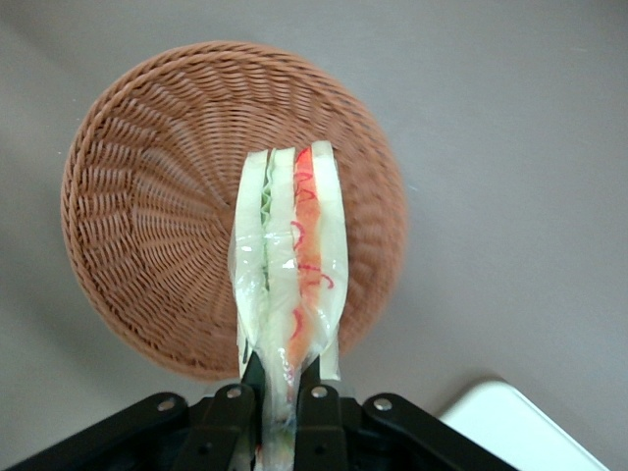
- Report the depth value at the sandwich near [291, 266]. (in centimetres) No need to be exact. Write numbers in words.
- Fifteen centimetres
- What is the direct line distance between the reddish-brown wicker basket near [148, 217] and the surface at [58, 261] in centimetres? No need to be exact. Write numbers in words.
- Twelve centimetres
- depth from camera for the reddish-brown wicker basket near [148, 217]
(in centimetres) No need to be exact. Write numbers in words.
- Thirty-six centimetres
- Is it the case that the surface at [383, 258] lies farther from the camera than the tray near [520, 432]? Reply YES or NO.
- NO
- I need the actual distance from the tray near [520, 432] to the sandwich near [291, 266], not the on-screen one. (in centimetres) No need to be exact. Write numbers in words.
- Thirty-nine centimetres
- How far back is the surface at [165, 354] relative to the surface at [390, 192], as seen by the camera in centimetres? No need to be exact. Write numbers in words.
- Five centimetres
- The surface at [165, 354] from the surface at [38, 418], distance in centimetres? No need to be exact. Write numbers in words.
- Twenty-one centimetres
